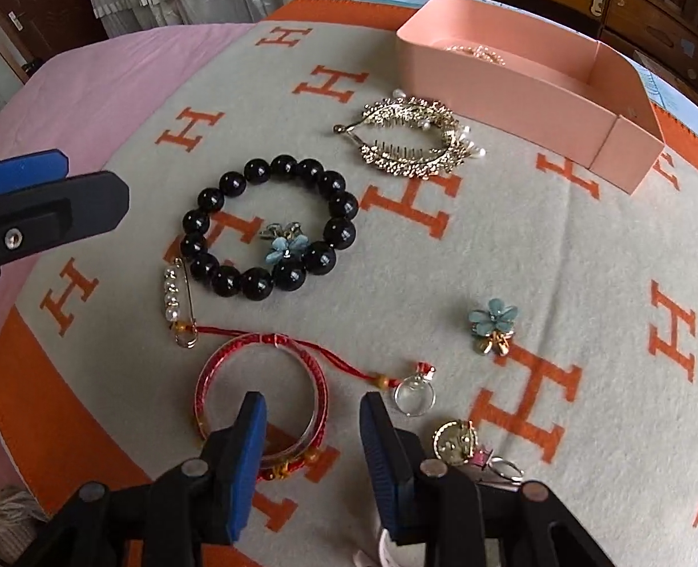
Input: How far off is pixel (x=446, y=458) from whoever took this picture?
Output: 118 millimetres
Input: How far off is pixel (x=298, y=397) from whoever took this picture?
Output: 137 millimetres
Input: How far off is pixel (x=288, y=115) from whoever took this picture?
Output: 213 millimetres
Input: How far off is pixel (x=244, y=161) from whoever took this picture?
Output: 197 millimetres
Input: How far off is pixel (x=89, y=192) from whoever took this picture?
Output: 75 millimetres
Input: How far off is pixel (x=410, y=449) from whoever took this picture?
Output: 86 millimetres
